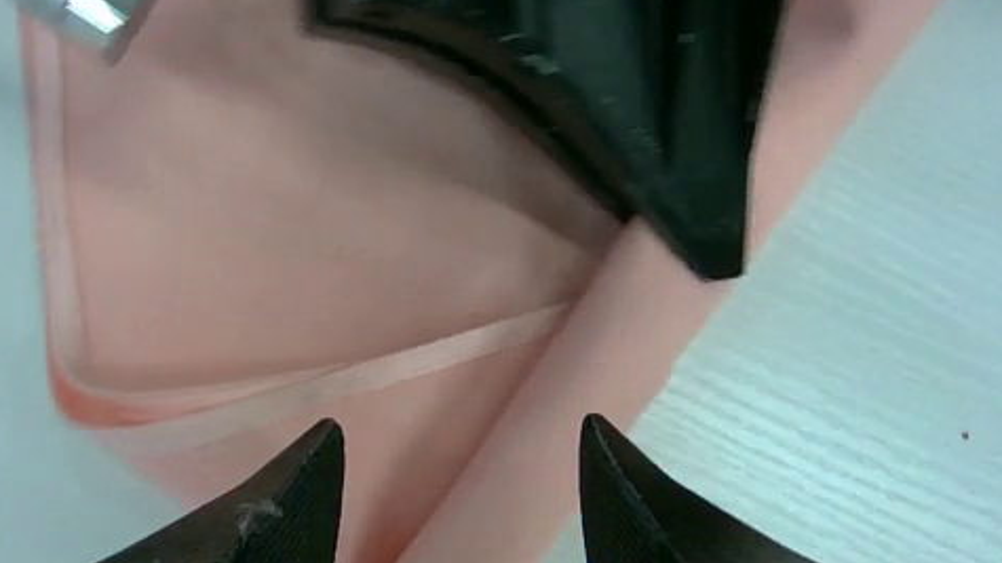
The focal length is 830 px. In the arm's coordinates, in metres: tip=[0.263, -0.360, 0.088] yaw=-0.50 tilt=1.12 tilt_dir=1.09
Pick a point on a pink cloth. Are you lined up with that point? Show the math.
Pink cloth: pixel (294, 233)
Where the gripper would land if lowered straight down: (470, 466)
Offset right in the picture: about -0.050 m
Offset up in the picture: about 0.067 m
Picture right, in the arm's axes = (cos(yaw), sin(yaw)) = (cos(-0.50), sin(-0.50)) = (0.878, -0.479)
Picture up, in the arm's axes = (-sin(yaw), cos(yaw)) = (0.479, 0.878)
Move = offset right * picture right + offset up * picture up = -0.050 * (0.878, -0.479) + 0.067 * (0.479, 0.878) = (-0.012, 0.083) m
Goal = tip + move = (0.263, -0.360) + (-0.012, 0.083) = (0.251, -0.277) m
Length of the move = sqrt((-0.012)^2 + 0.083^2) = 0.084 m
Lined up (within 0.02 m)? 0.084 >= 0.02, so no
